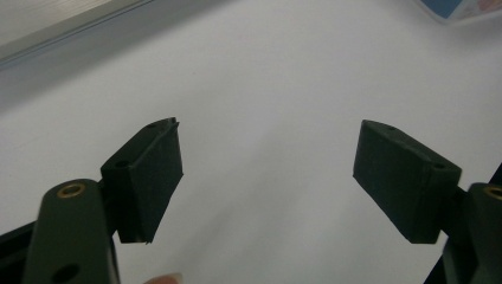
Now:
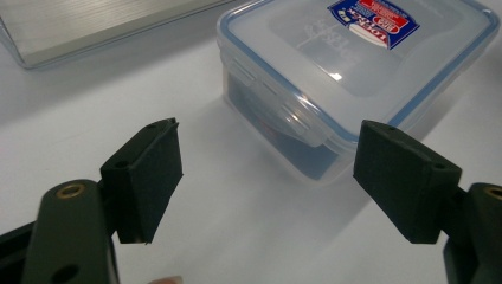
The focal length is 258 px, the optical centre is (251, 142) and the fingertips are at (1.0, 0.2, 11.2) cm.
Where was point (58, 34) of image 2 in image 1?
[11, 30]
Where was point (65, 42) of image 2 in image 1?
[19, 37]
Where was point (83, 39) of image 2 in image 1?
[41, 33]
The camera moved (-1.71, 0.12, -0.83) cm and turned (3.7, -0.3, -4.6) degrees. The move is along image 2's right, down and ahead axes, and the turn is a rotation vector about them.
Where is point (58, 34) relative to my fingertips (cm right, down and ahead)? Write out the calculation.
Match in image 1: (11, 30)
Lens distortion: small
With the camera's turn undone = (11, 30) rotated by (-3.7, 0.3, 4.6) degrees = (29, 32)
Disparity in x = 29 - 58 = -29 px
Pixels from centre = 29 - 251 = -222 px
Depth = (focal length * move right - pixels from centre * move ahead) / disparity = (258 * (-1.71) - (-222) * (-0.83)) / (-29) = (-441.18 - 184.26) / (-29) = -625.44 / (-29) = 21.6 cm
Right of the camera ~ -16.3 cm
Down from the camera ~ -9.1 cm
From the fingertips = (right, down, depth) - fingertips = (-16.3, -9.1, 21.6) - (1.0, 0.2, 11.2) = (-17.3, -9.3, 10.4) cm
If I closed now, would that point be between the fingertips? no
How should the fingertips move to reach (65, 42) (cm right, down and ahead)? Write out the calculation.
Match in image 1: (19, 37)
Lens distortion: small
With the camera's turn undone = (19, 37) rotated by (-3.7, 0.3, 4.6) degrees = (36, 39)
Disparity in x = 36 - 65 = -29 px
Pixels from centre = 36 - 251 = -215 px
Depth = (focal length * move right - pixels from centre * move ahead) / disparity = (258 * (-1.71) - (-215) * (-0.83)) / (-29) = (-441.18 - 178.45) / (-29) = -619.63 / (-29) = 21.4 cm
Right of the camera ~ -15.6 cm
Down from the camera ~ -8.4 cm
From the fingertips = (right, down, depth) - fingertips = (-15.6, -8.4, 21.4) - (1.0, 0.2, 11.2) = (-16.6, -8.6, 10.2) cm
If I closed now, would that point be between the fingertips? no
